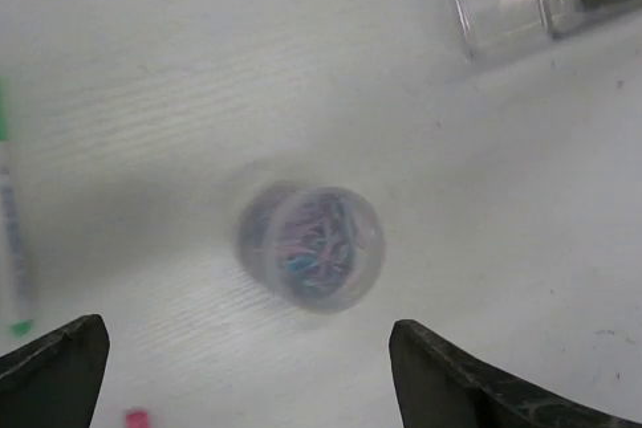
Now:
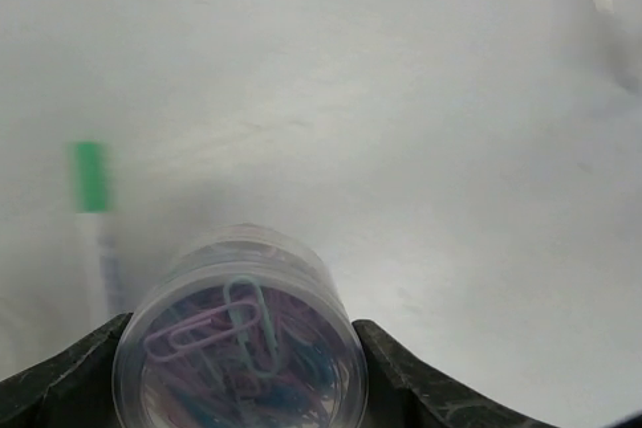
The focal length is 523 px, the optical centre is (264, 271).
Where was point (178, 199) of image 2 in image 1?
[72, 132]
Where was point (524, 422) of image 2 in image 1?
on the gripper
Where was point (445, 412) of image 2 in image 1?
on the gripper
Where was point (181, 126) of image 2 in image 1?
[74, 63]
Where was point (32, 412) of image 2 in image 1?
on the gripper
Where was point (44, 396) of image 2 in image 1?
on the gripper
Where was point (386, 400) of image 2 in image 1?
on the gripper
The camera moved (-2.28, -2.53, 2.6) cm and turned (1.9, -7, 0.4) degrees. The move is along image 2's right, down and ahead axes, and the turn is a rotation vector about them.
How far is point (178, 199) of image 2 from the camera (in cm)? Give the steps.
In image 1: (72, 132)
Lens distortion: small
Corrected for the turn = (72, 132) rotated by (-1.9, 7, -0.4) degrees = (142, 156)
Parallax in y = 156 − 199 = -43 px
Pixels from centre = 156 − 271 = -115 px
Depth = (focal length × move down − pixels from centre × move ahead) / parallax = (523 × (-2.53) − (-115) × 2.6) / (-43) = (-1323.19 − (-299)) / (-43) = -1024.19 / (-43) = 23.8 cm
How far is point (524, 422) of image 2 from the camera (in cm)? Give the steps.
In image 1: it moves with the camera, so can't triangulate
Depth by eye ≈ 7.7 cm
